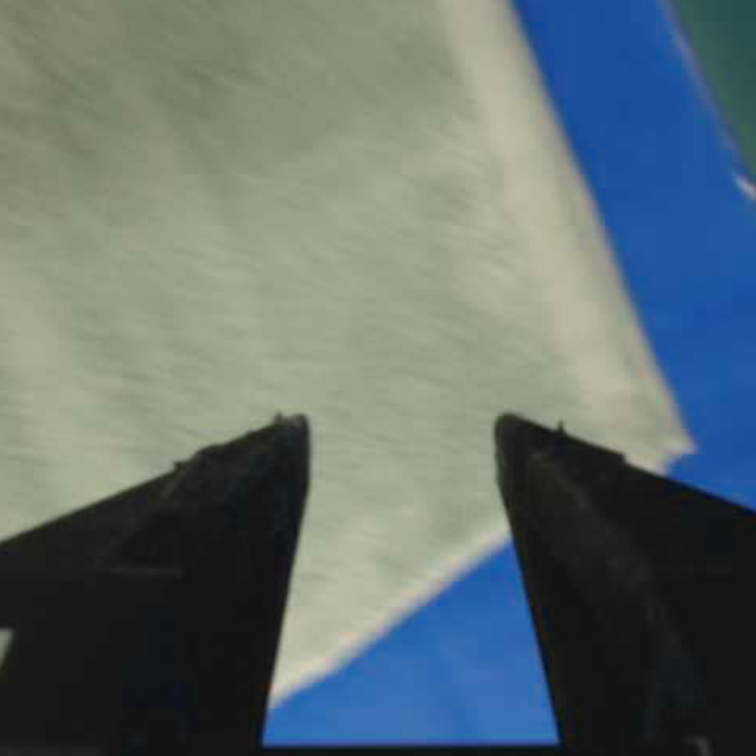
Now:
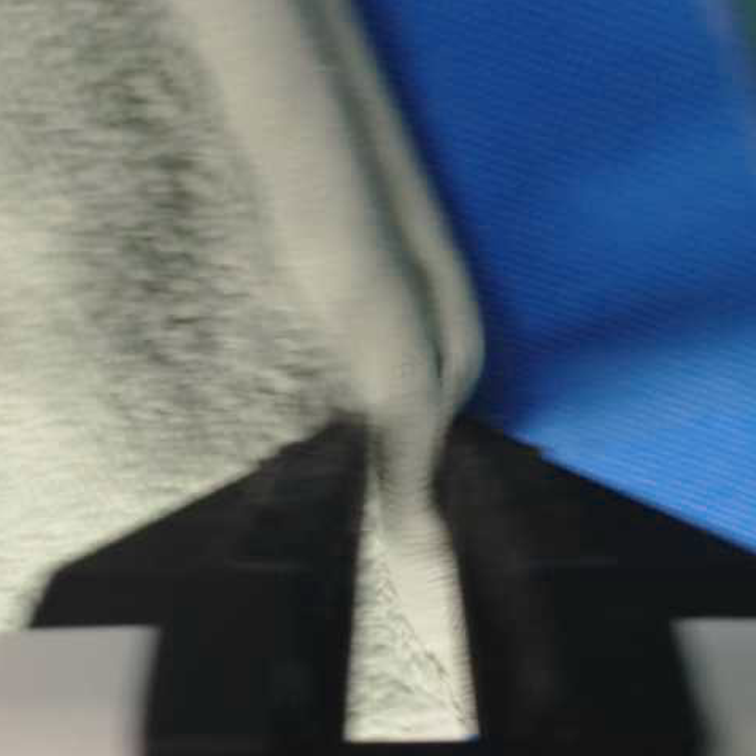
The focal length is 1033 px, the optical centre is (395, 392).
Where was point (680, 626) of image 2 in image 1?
on the gripper
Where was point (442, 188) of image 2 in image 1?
[577, 151]
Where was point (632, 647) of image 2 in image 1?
on the gripper
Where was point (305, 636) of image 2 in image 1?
on the gripper
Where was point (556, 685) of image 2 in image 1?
on the gripper
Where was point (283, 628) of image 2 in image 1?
on the gripper
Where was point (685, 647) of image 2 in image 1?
on the gripper
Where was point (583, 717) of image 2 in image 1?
on the gripper
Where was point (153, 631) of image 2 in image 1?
on the gripper
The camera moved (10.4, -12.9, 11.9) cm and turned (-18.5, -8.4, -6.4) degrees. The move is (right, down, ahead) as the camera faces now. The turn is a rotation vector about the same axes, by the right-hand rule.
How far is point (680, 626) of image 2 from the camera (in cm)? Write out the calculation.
Match in image 1: it moves with the camera, so can't triangulate
Depth by eye ≈ 7.9 cm
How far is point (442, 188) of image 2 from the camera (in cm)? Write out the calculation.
Match in image 1: (577, 151)
Lens distortion: small
Corrected for the turn = (577, 151) rotated by (18.5, 8.4, 6.4) degrees = (831, -227)
Parallax in y = -227 - 188 = -415 px
Pixels from centre = -227 - 392 = -619 px
Depth = (focal length * move down - pixels from centre * move ahead) / parallax = (1033 * (-12.9) - (-619) * 11.9) / (-415) = (-13325.7 - (-7366.1)) / (-415) = -5959.6 / (-415) = 14.4 cm
